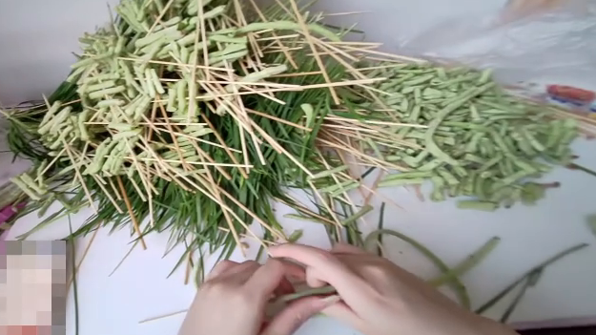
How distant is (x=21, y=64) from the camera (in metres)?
0.67

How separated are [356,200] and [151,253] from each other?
261 millimetres

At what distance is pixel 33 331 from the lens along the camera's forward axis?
0.26m

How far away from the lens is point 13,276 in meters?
0.25

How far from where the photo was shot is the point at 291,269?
261mm

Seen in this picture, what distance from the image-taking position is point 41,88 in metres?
0.67

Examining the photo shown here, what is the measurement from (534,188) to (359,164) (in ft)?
0.63

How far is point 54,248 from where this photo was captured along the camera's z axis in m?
0.32

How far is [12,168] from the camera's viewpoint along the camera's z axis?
40.1 cm

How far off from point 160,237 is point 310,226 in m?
0.18

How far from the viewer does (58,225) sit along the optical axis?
33.4cm

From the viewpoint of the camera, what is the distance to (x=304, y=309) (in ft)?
0.80

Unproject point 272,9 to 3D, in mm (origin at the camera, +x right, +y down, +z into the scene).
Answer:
(-36, -292, 404)

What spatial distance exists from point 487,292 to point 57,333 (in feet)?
1.33

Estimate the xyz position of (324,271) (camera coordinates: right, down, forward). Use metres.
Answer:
(0.015, 0.095, 0.231)

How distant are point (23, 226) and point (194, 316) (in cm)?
30.4

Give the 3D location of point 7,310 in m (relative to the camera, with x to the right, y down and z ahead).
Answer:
(-0.283, 0.188, 0.254)
